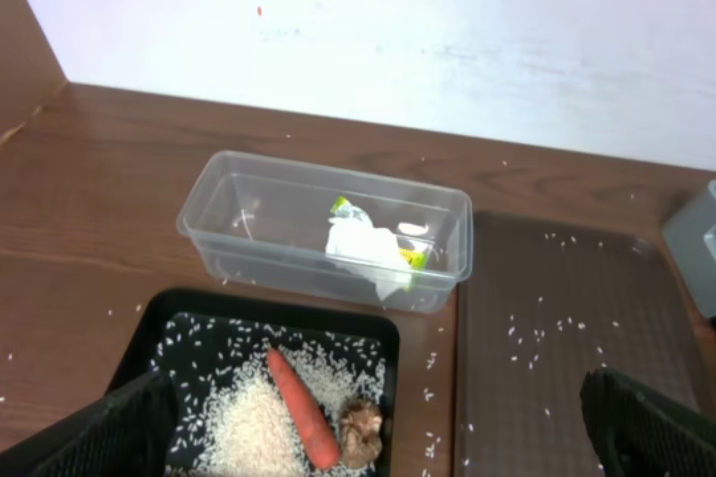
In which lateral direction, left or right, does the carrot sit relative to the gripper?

It's left for the carrot.

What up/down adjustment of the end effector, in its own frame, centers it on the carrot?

Jog 26.8 cm down.

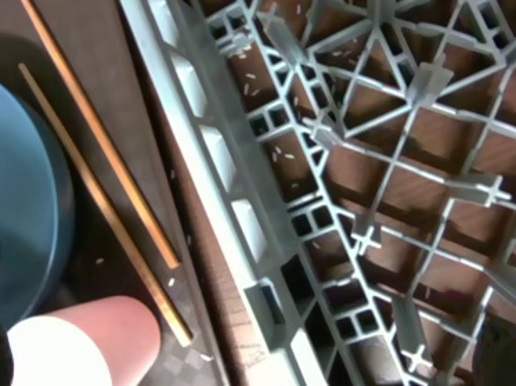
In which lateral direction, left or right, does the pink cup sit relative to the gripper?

It's left for the pink cup.

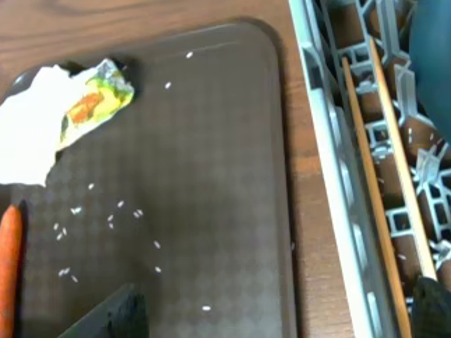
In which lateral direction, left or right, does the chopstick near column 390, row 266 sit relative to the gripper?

It's right for the chopstick near column 390, row 266.

